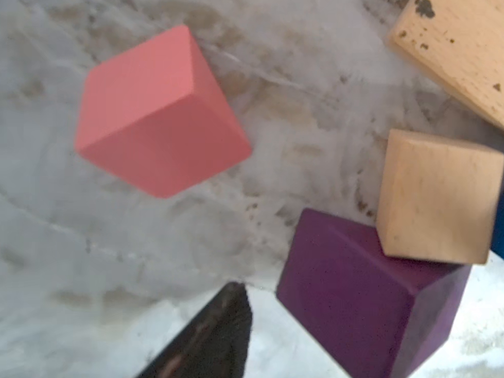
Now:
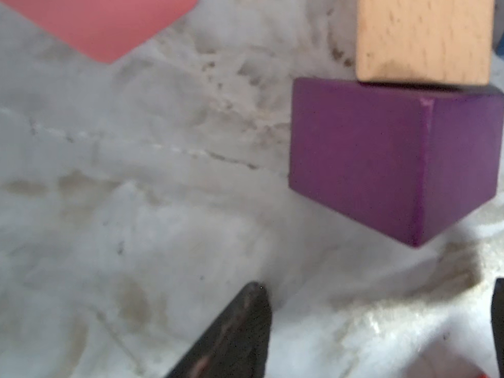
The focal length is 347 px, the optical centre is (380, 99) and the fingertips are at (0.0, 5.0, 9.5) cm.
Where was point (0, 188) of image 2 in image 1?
[48, 297]
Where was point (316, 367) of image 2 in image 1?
out of view
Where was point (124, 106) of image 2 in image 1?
[173, 234]
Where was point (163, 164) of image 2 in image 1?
[200, 286]
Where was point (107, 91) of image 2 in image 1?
[160, 220]
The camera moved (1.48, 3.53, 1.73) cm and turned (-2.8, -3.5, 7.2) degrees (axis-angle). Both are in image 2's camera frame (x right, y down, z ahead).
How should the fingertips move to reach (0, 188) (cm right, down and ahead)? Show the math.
In image 1: (48, 297)
Lens distortion: small
With the camera's turn undone = (48, 297) rotated by (2.8, 3.5, -7.2) degrees = (118, 301)
Shift in x = 118 - 0 = 118 px
Pixels from centre = 118 - 380 = -262 px
Depth = (focal length * move right - pixels from centre * move ahead) / shift = (347 * 1.48 - (-262) * 1.73) / 118 = (513.56 - (-453.26)) / 118 = 966.82 / 118 = 8.2 cm
Right of the camera ~ -9.0 cm
Down from the camera ~ 1.9 cm
From the fingertips = (right, down, depth) - fingertips = (-9.0, 1.9, 8.2) - (0.0, 5.0, 9.5) = (-9.0, -3.1, -1.3) cm
Between the fingers? no
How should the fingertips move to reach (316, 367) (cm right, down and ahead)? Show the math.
In image 1: out of view, so can't triangulate
Depth by eye ~ 9.4 cm
Right of the camera ~ -1.7 cm
Down from the camera ~ 6.8 cm
From the fingertips = (right, down, depth) - fingertips = (-1.7, 6.8, 9.4) - (0.0, 5.0, 9.5) = (-1.7, 1.8, -0.1) cm
Between the fingers? maybe
